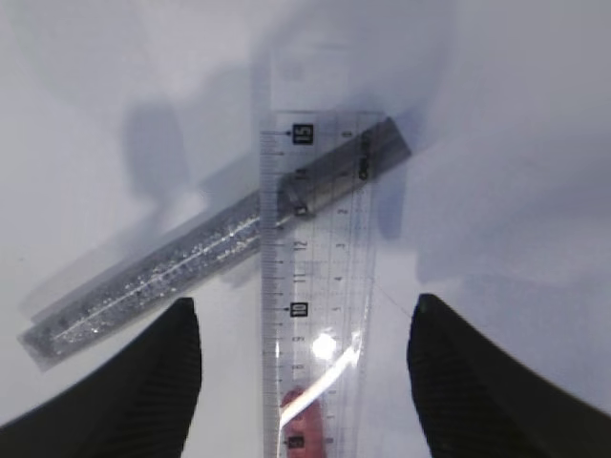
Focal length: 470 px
Q1. Not the pixel distance, the real one: how far is the ruler near (315, 316) from the silver glue stick near (173, 272) (centimetres)?
A1. About 4.6 cm.

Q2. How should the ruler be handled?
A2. Grip it gently by its long edges, so the thin plastic doesn't bend or crack.

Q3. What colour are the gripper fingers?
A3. Black

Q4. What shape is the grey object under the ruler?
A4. Long, straight stick

Q5. Give the depth of the surface at (284, 166) relative to the camera. Answer in centimetres.
A5. About 12.8 cm.

Q6. How far does the ruler near (315, 316) lie from the point of view of this shot (centimetres)?
A6. About 14.9 cm.

Q7. I'd like the distance from the camera to the silver glue stick near (173, 272). Answer in centimetres.
A7. About 13.7 cm.

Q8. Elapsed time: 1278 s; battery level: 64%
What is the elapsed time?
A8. 1278 s

